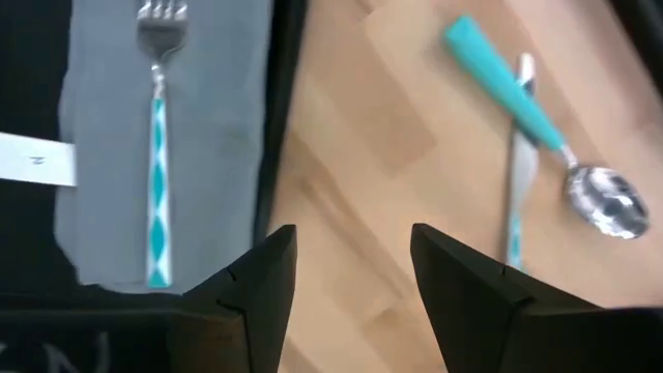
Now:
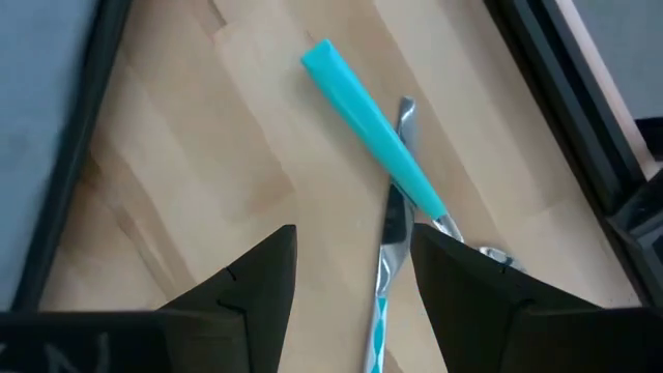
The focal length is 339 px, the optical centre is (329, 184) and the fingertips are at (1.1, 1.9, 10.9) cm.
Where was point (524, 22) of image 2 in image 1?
out of view
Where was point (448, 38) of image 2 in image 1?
out of view
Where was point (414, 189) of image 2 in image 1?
[538, 125]
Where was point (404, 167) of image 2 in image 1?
[525, 108]
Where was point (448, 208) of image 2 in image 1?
[564, 139]
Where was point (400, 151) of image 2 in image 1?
[521, 95]
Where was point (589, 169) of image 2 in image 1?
out of view
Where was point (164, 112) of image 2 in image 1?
[330, 95]
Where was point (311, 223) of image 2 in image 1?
[451, 167]
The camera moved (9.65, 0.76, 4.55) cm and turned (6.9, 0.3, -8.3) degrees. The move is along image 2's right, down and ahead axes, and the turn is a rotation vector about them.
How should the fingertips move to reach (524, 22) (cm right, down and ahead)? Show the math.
Same point in image 1: out of view, so can't triangulate
Depth by eye ≈ 17.9 cm
Right of the camera ≈ 10.5 cm
Down from the camera ≈ -8.7 cm
Offset = (right, down, depth) - fingertips = (10.5, -8.7, 17.9) - (1.1, 1.9, 10.9) = (9.4, -10.6, 7.0) cm
Would closing now pinch that exact spot? no
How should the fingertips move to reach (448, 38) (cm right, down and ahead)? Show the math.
Same point in image 1: out of view, so can't triangulate
Depth by eye ≈ 18.9 cm
Right of the camera = (x - centre x) * depth / focal length = (448 - 329) * 18.9 / 339 = 6.6 cm
Down from the camera = (y - centre y) * depth / focal length = (38 - 184) * 18.9 / 339 = -8.1 cm
Offset = (right, down, depth) - fingertips = (6.6, -8.1, 18.9) - (1.1, 1.9, 10.9) = (5.5, -10.0, 8.0) cm
Would closing now pinch that exact spot? no
